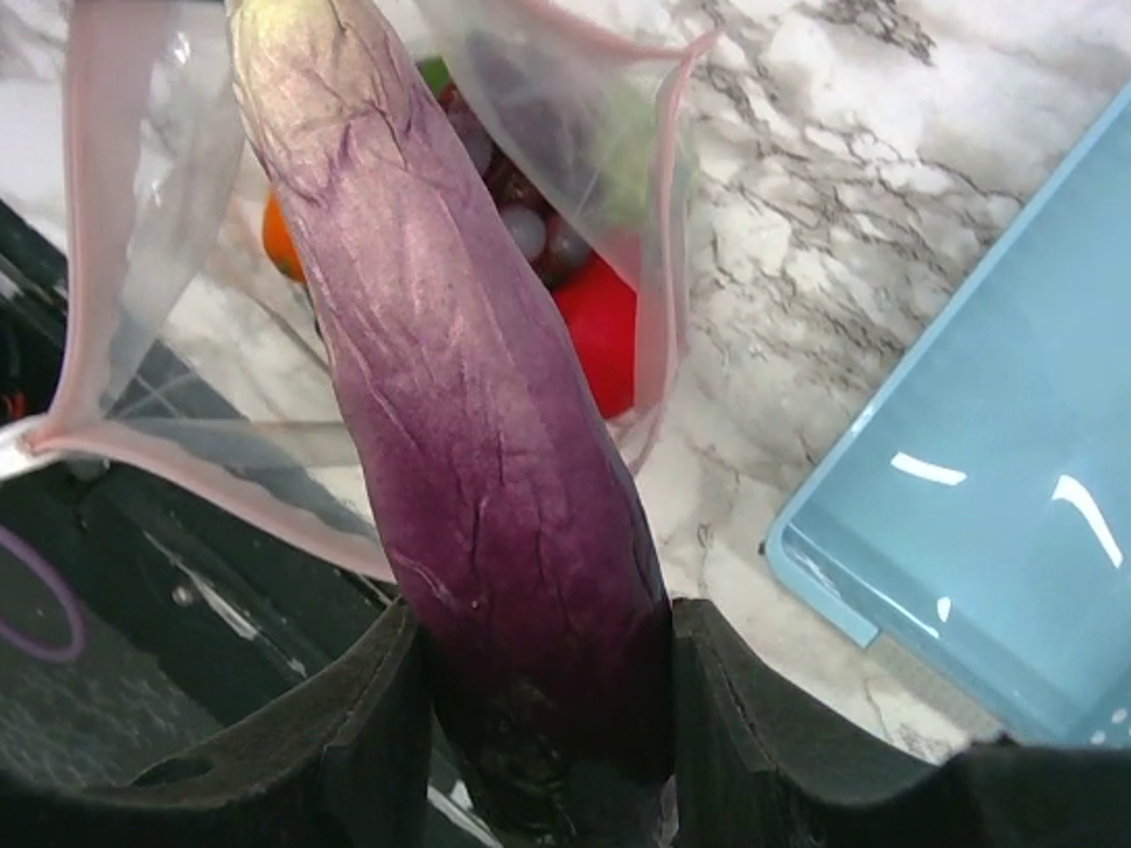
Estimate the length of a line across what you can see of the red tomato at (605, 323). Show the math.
True size ~ 4.9 cm
Opposite edges: (583, 267), (632, 390)
Size in pixels = sqrt((632 - 583)**2 + (390 - 267)**2) = 132 px
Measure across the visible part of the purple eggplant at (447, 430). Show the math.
True size ~ 3.3 cm
Opposite edges: (361, 459), (586, 386)
Size in pixels = sqrt((586 - 361)**2 + (459 - 386)**2) = 237 px
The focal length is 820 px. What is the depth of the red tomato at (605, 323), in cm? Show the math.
Depth = focal length * true size / size in pixels = 820 * 4.9 / 132 = 30.4 cm
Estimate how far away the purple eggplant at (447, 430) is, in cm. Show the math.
Depth = focal length * true size / size in pixels = 820 * 3.3 / 237 = 11.4 cm
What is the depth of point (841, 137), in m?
0.411
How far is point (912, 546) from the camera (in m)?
0.423
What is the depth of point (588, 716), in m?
0.123
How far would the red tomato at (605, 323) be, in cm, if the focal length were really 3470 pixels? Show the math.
Depth = focal length * true size / size in pixels = 3470 * 4.9 / 132 = 128.8 cm
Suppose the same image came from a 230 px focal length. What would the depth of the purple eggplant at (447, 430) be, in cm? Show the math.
Depth = focal length * true size / size in pixels = 230 * 3.3 / 237 = 3.2 cm
